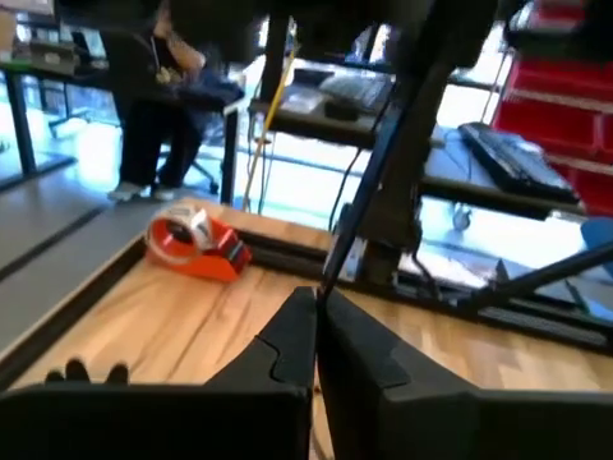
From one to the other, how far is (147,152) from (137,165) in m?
0.126

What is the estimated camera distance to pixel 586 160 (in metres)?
2.871

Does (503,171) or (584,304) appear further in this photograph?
(503,171)

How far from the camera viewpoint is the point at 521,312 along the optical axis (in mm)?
693

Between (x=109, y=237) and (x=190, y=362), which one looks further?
(x=109, y=237)

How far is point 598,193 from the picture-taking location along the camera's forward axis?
2.921 metres

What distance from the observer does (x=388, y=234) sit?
0.600 meters

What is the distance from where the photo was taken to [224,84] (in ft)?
7.403

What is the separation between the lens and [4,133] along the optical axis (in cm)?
328.0

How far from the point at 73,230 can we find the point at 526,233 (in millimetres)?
3051

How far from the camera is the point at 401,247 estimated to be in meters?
0.605

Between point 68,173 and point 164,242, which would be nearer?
point 164,242

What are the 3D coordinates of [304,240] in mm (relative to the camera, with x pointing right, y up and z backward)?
(-6, -21, -786)

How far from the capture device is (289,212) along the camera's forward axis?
2793 millimetres

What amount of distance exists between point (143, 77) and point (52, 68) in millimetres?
470

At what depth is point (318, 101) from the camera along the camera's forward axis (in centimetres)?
111.7

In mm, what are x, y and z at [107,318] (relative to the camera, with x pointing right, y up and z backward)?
(-264, -118, -527)

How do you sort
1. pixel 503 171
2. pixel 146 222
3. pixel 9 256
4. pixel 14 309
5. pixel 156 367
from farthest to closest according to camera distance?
pixel 146 222, pixel 9 256, pixel 14 309, pixel 503 171, pixel 156 367

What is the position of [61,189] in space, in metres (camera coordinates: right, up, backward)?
(-1.758, 0.289, -2.836)

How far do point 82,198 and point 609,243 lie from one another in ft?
9.694

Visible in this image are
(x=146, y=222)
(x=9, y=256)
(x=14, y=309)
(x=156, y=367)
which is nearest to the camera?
(x=156, y=367)

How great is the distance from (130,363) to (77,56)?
2.373 metres

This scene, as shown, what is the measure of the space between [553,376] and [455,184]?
531 mm
